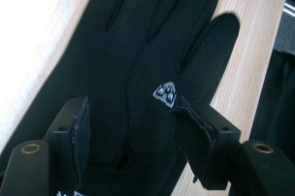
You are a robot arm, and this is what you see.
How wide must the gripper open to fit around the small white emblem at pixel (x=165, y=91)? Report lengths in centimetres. 1.4 centimetres
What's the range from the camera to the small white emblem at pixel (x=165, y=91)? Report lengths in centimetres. 14.0 centimetres
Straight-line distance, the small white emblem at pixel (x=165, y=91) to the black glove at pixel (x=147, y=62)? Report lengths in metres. 0.024 metres
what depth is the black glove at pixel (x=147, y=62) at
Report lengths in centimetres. 14.6 centimetres
